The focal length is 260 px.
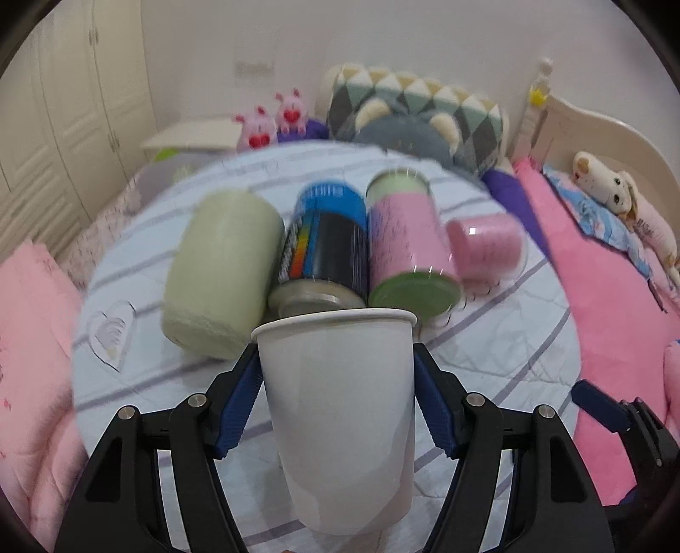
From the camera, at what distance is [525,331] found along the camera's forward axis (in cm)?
19.3

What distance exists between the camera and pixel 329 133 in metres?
0.883

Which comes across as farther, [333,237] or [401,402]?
[333,237]

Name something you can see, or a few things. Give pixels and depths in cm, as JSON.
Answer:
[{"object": "round quilted table", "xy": [510, 340], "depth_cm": 18.8}, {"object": "pink cup", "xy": [485, 251], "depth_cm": 19.4}, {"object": "white paper cup", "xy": [340, 408], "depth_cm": 8.1}, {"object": "pale green cylinder", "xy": [221, 272], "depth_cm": 14.4}]

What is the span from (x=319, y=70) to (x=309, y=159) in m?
0.930

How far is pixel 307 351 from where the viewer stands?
0.084m

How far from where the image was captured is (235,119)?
54.9 centimetres

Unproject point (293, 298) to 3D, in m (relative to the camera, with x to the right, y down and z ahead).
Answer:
(-0.024, 0.011, 0.153)

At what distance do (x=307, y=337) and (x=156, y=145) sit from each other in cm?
152.6

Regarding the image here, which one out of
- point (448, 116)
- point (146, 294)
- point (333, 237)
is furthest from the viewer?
point (448, 116)

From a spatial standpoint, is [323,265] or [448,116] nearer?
[323,265]

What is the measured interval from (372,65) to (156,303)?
1.148 meters

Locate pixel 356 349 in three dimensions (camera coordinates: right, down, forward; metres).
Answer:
(0.007, 0.023, 0.085)

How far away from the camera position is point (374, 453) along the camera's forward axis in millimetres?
80

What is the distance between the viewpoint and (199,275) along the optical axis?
0.458 ft

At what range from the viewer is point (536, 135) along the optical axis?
2.375ft

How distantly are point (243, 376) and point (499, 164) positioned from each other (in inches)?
40.98

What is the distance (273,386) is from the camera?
3.57 inches
